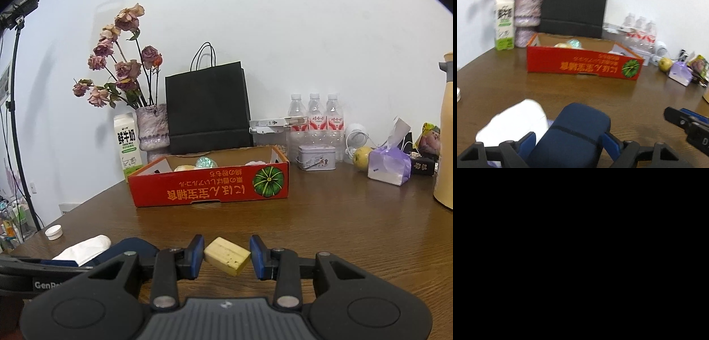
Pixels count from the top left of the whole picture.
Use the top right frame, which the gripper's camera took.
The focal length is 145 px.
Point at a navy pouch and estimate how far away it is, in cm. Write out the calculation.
Pixel: (570, 142)
Edges: (545, 133), (601, 152)
Size in pixels = sqrt((601 - 545)^2 + (152 - 133)^2) = 59 px
Real size ≈ 5.9 cm
Distance from the camera = focal length * real size / size in pixels = 145 * 5.9 / 59 = 14.5 cm
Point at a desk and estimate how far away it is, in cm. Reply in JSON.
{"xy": [493, 89], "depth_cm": 27.9}
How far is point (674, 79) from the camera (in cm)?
50.5
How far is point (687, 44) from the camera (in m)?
0.638
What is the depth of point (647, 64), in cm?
59.7
